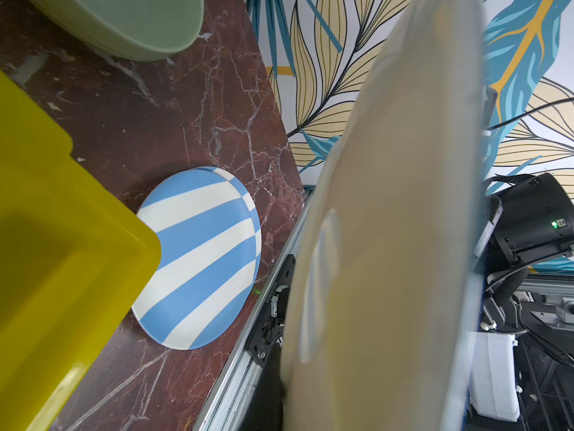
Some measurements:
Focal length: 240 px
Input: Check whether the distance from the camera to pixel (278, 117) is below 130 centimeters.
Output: yes
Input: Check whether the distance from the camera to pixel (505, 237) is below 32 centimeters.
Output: yes
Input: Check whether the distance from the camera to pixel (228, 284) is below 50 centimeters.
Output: yes
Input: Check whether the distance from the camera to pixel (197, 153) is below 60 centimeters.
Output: yes
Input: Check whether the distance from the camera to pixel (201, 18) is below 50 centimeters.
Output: yes
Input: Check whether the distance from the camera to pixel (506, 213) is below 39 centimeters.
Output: yes
